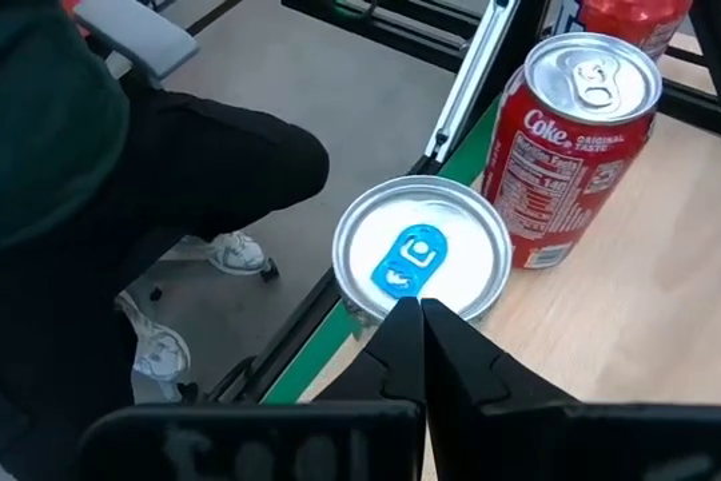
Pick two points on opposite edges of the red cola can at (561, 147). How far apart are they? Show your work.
Physical span ≈ 6.1 cm
Edge pixels: (499, 104), (616, 185)
Span in pixels = √((616 - 499)² + (185 - 104)²) = 142 px
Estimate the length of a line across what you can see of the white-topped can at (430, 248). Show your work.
Physical span ≈ 5.4 cm
Edge pixels: (332, 251), (510, 246)
Span in pixels = √((510 - 332)² + (251 - 246)²) = 178 px
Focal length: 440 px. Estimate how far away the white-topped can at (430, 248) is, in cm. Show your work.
Distance from the camera = focal length × physical span / span in pixels = 440 × 5.4 / 178 = 13.3 cm
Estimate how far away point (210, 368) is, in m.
1.019
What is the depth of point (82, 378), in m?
0.596
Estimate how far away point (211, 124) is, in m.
0.674
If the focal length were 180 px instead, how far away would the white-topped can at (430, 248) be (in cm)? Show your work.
Distance from the camera = focal length × physical span / span in pixels = 180 × 5.4 / 178 = 5.5 cm
